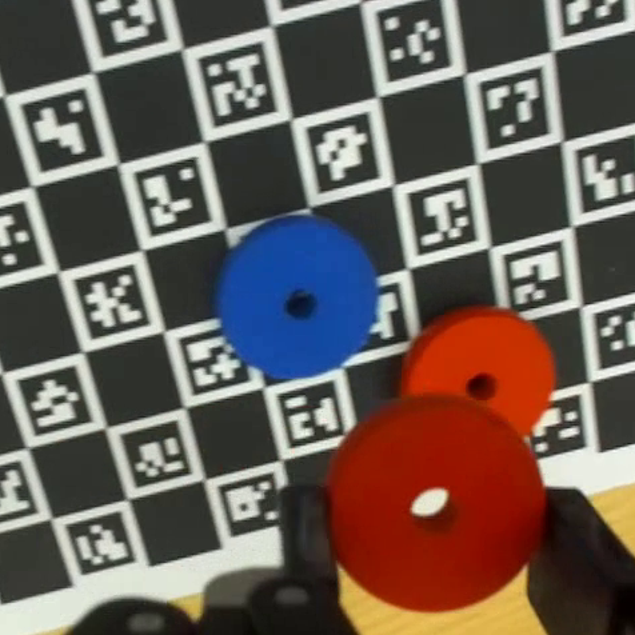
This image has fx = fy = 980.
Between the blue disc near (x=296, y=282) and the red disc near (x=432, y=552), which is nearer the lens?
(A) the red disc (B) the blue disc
(A)
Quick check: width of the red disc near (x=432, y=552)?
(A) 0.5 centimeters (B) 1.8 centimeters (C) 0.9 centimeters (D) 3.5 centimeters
(D)
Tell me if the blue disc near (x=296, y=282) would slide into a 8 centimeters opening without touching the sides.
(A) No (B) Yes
(B)
